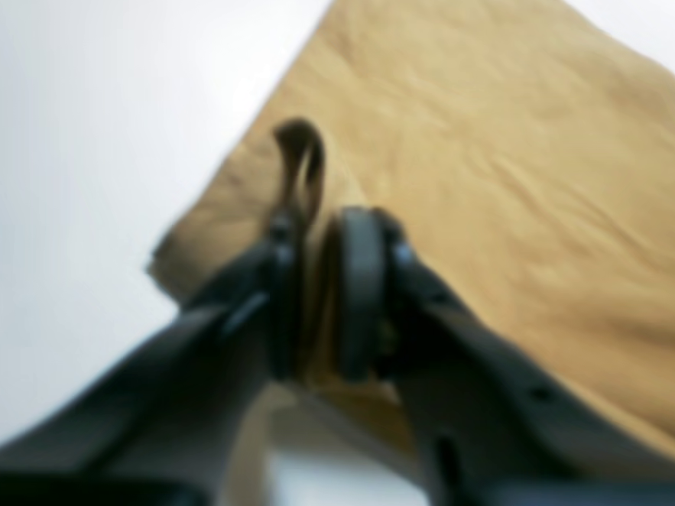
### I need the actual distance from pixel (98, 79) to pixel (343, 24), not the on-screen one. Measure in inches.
4.4 inches.

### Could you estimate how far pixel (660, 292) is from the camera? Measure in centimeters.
20.9 centimeters.

